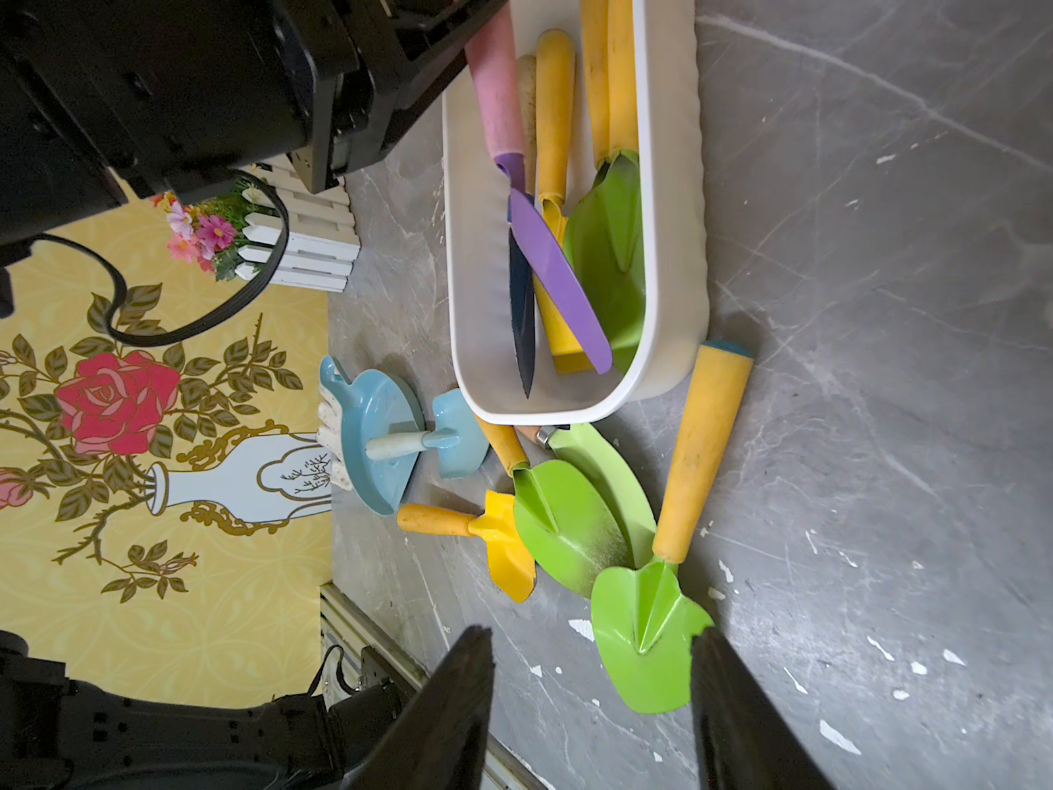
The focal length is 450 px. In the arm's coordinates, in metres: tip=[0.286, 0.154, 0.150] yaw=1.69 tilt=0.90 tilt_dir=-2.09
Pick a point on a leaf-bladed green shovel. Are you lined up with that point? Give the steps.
Leaf-bladed green shovel: pixel (646, 623)
Where the gripper would land, going straight down: (819, 526)
Gap right in the image ≈ -0.076 m
Gap up in the image ≈ -0.058 m
Image right, in the arm's axes = (cos(yaw), sin(yaw)) = (cos(1.69), sin(1.69)) = (-0.119, 0.993)
Image up, in the arm's axes = (-sin(yaw), cos(yaw)) = (-0.993, -0.119)
Move = gap right · image right + gap up · image up = -0.076 · (-0.119, 0.993) + (-0.058) · (-0.993, -0.119) = (0.067, -0.069) m
New position = tip + move = (0.286, 0.154) + (0.067, -0.069) = (0.353, 0.085) m
Length of the move = √(0.067² + (-0.069)²) = 0.096 m
Lined up (within 0.02 m)? 0.096 ≥ 0.02, so no
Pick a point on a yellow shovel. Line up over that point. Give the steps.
Yellow shovel: pixel (511, 561)
Where the gripper would land, going straight down: (819, 526)
Gap right in the image ≈ -0.221 m
Gap up in the image ≈ -0.065 m
Image right, in the arm's axes = (cos(yaw), sin(yaw)) = (cos(1.69), sin(1.69)) = (-0.119, 0.993)
Image up, in the arm's axes = (-sin(yaw), cos(yaw)) = (-0.993, -0.119)
Move = gap right · image right + gap up · image up = -0.221 · (-0.119, 0.993) + (-0.065) · (-0.993, -0.119) = (0.091, -0.212) m
New position = tip + move = (0.286, 0.154) + (0.091, -0.212) = (0.377, -0.058) m
Length of the move = √(0.091² + (-0.212)²) = 0.231 m
Lined up before the move (within 0.02 m)? 0.231 ≥ 0.02, so no
